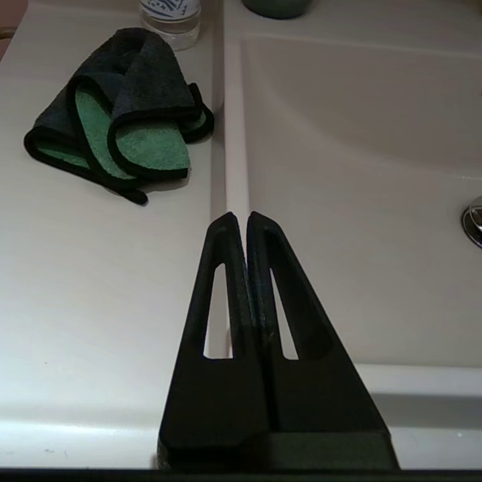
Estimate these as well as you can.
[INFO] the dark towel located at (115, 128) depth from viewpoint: 13.3 inches
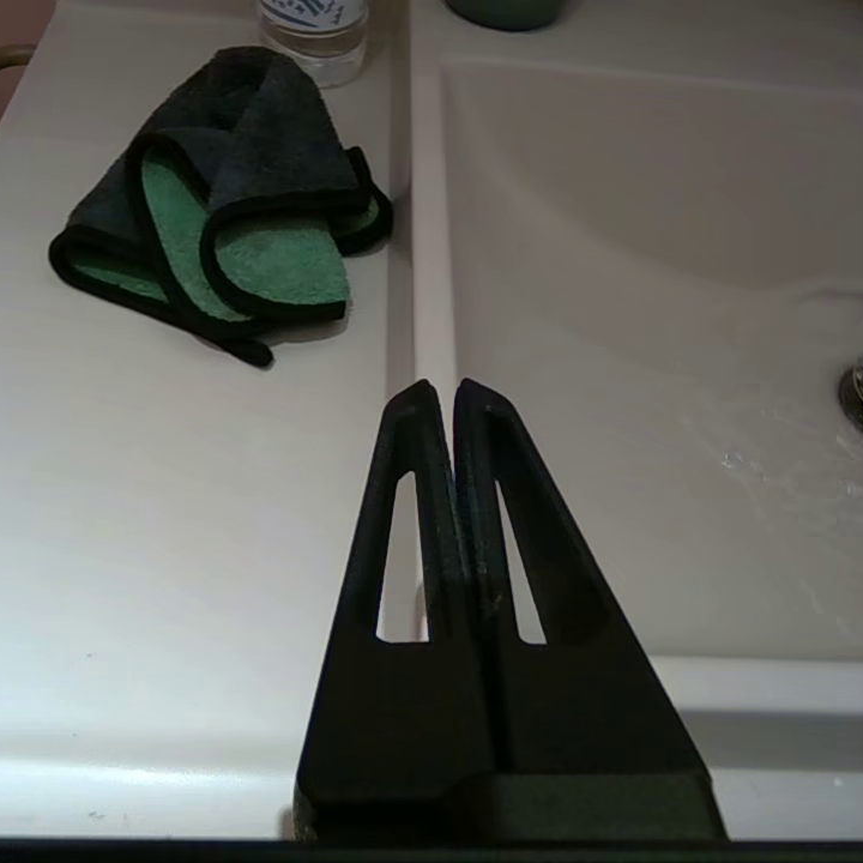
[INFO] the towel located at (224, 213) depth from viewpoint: 13.2 inches
